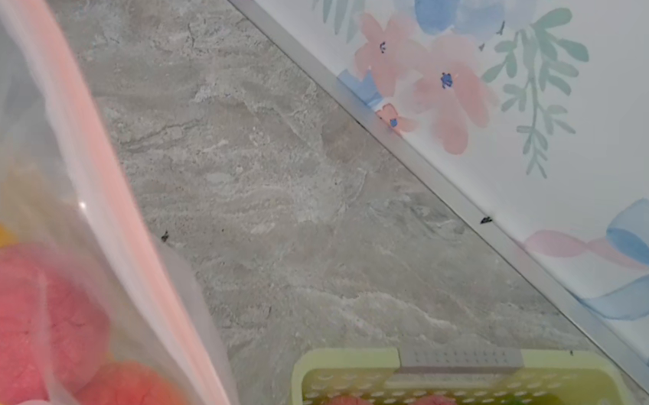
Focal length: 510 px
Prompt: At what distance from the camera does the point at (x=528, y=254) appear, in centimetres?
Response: About 49.7 cm

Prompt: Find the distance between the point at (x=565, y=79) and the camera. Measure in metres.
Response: About 0.419 m

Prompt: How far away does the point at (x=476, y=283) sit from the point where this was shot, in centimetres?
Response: About 45.2 cm

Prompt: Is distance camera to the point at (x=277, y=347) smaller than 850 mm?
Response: Yep

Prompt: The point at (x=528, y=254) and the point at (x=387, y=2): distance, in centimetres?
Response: About 24.7 cm

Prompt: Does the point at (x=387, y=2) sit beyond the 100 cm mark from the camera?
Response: Nope

